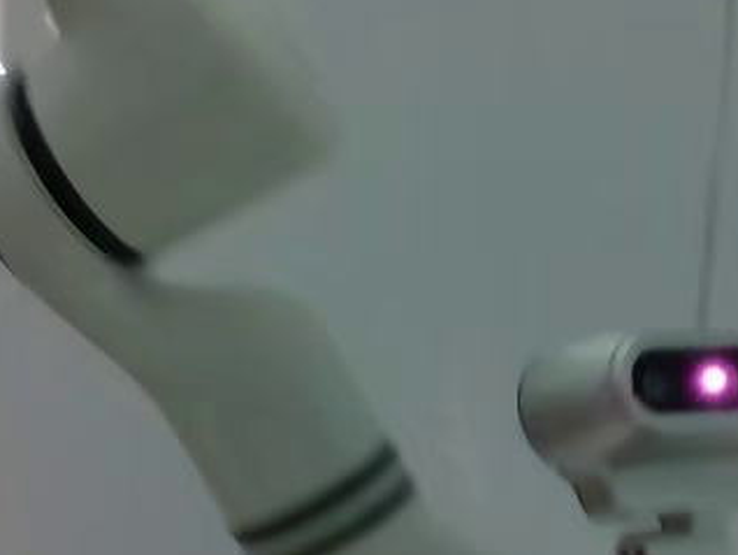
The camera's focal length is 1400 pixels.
The point at (200, 546) has a depth from the camera of seventy-three centimetres.
The point at (534, 186) has a depth from the camera of seventy-one centimetres.
The point at (411, 310) has a depth from the camera of seventy-two centimetres.
